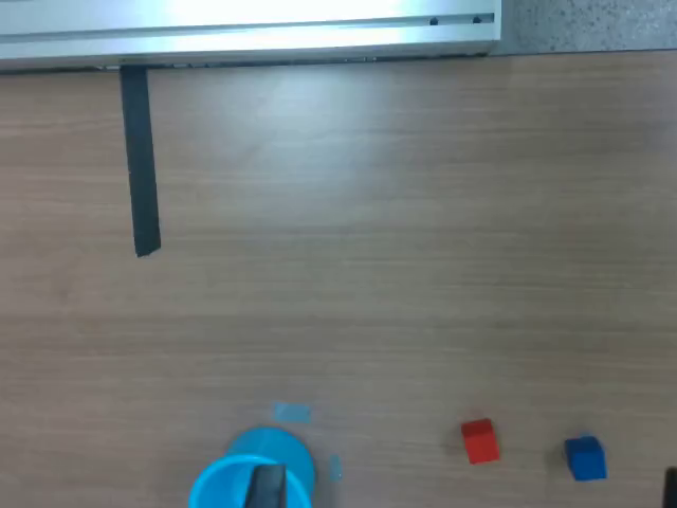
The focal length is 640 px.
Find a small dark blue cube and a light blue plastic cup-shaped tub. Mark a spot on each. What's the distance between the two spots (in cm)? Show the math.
Small dark blue cube: pixel (586, 460), depth ~ 52.7 cm
Light blue plastic cup-shaped tub: pixel (222, 486), depth ~ 57.3 cm
Difference in the image plane ~ 30.4 cm
Depth difference = 57.3 - 52.7 = 4.6 cm
Straight-line distance = sqrt(difference in the image plane**2 + depth difference**2) = sqrt(30.4**2 + 4.6**2) = 30.7 cm
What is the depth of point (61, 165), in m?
0.56
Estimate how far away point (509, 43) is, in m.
1.18
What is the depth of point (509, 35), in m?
1.18
